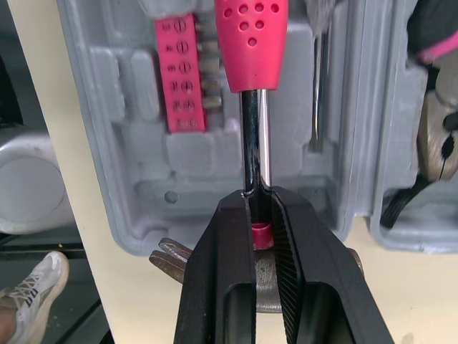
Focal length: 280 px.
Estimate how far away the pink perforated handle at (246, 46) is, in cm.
8.3
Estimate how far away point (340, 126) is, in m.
0.125
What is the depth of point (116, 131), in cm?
13.0
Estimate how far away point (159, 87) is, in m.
0.121
